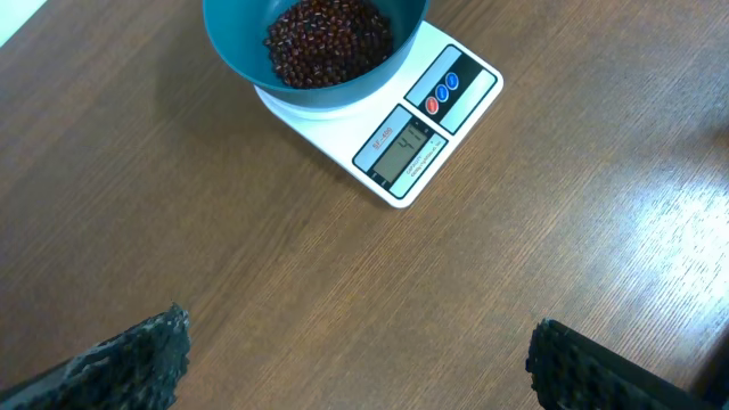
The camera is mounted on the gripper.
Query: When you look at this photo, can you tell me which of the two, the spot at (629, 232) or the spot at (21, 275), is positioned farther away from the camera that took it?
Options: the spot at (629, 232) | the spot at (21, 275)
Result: the spot at (21, 275)
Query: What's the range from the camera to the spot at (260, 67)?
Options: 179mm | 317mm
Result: 317mm
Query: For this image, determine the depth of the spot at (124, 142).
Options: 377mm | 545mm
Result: 377mm
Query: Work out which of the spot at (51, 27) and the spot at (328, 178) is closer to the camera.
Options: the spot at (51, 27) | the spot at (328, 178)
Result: the spot at (328, 178)
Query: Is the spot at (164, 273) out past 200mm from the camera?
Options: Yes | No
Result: Yes
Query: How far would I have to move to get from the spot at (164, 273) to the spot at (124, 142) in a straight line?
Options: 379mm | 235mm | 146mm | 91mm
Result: 146mm
